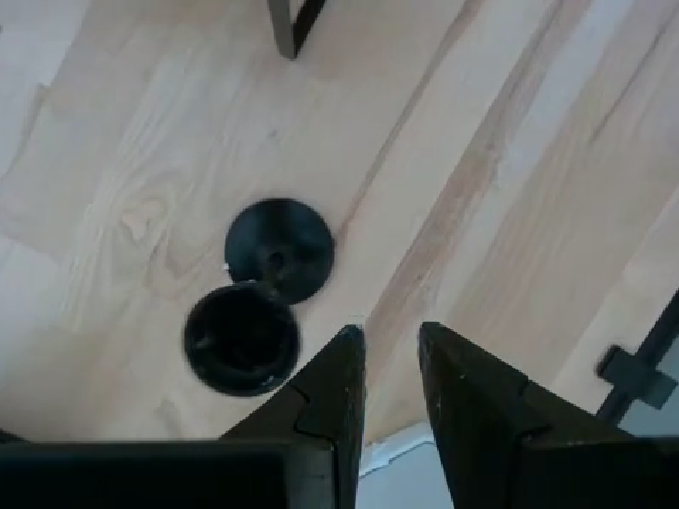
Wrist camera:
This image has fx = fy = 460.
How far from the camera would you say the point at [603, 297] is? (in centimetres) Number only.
31.7
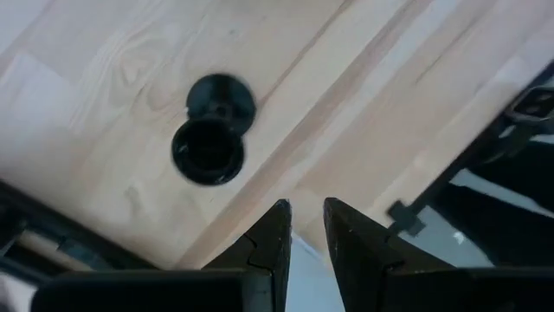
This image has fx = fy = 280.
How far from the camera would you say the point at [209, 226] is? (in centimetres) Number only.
32.5
